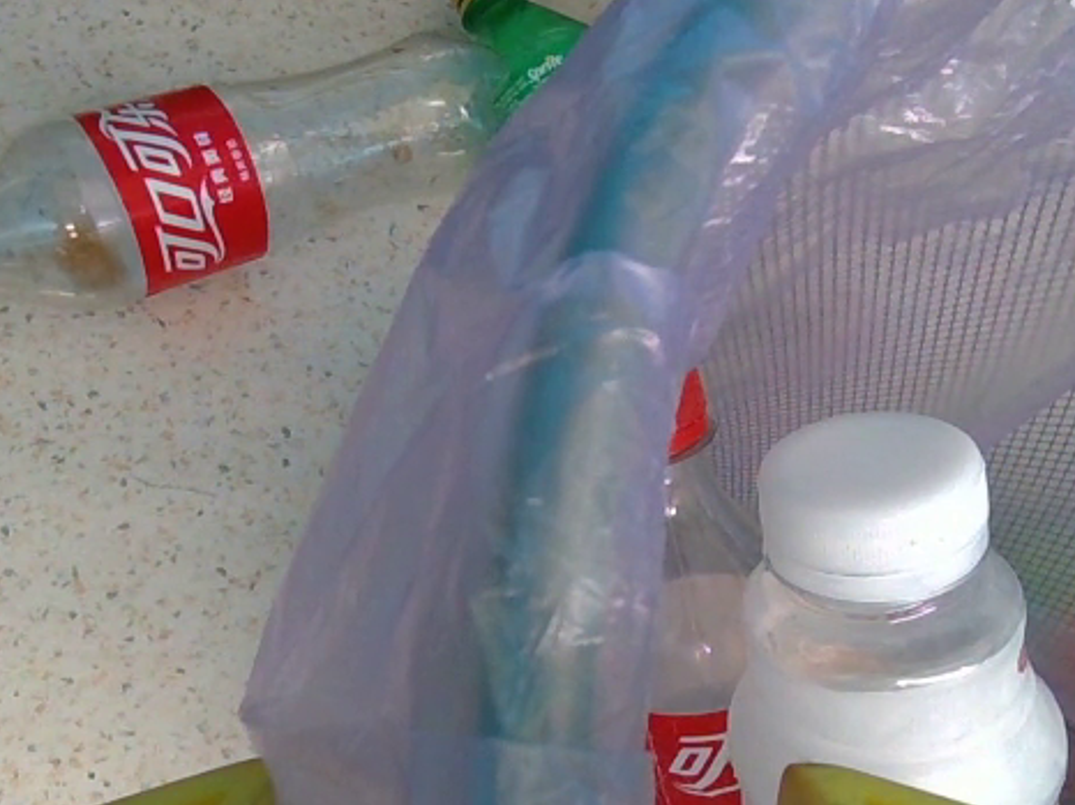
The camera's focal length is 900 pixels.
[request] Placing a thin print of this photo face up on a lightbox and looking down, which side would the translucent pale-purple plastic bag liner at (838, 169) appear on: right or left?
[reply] right
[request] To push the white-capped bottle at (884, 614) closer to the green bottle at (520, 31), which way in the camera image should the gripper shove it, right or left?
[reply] left
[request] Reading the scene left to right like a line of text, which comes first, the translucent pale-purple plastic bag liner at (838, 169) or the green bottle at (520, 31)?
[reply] the green bottle
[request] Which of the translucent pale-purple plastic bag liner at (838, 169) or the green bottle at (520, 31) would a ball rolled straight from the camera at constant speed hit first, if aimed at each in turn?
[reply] the translucent pale-purple plastic bag liner
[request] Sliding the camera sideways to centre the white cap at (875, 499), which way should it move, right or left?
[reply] right
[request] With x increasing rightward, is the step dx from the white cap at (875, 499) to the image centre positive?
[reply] no
